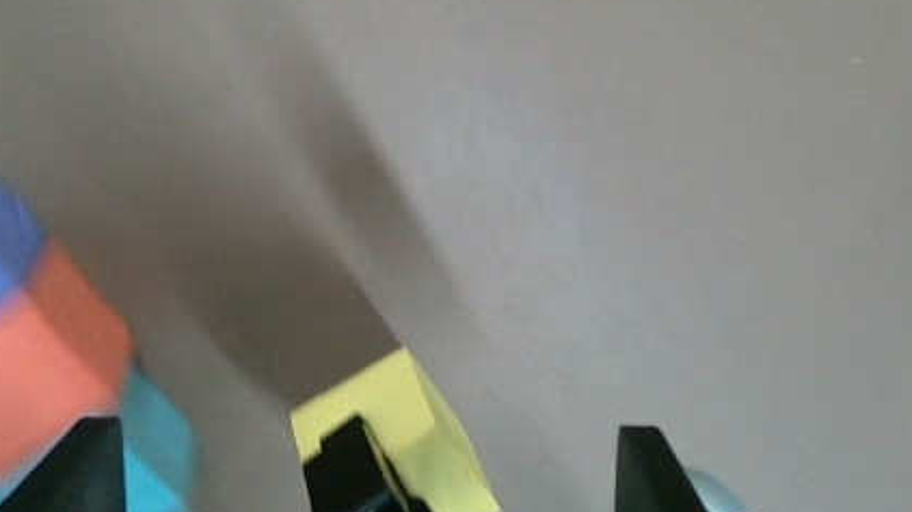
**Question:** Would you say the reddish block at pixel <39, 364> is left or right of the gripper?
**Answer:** left

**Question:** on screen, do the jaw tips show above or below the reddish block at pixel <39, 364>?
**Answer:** below

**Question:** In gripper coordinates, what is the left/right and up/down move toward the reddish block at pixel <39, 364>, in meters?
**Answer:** left: 0.146 m, then down: 0.040 m

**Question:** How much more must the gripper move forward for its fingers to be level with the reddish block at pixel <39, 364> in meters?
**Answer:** 0.172 m

